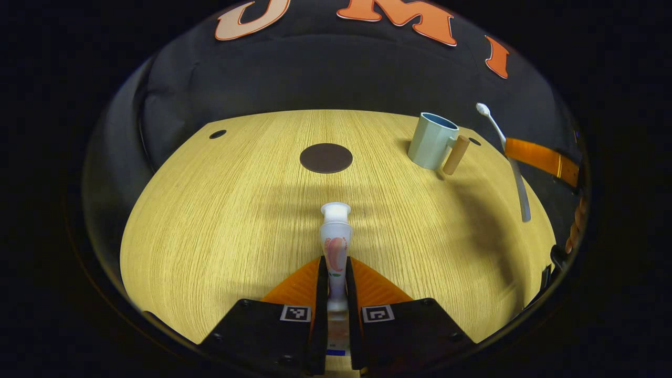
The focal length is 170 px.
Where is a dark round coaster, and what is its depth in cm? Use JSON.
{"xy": [326, 158], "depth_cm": 29.0}
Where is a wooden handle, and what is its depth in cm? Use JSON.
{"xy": [455, 154], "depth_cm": 23.7}
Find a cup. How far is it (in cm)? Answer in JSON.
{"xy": [431, 140], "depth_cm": 25.4}
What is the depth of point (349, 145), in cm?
32.4
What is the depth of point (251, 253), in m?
0.17
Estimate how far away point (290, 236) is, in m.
0.19
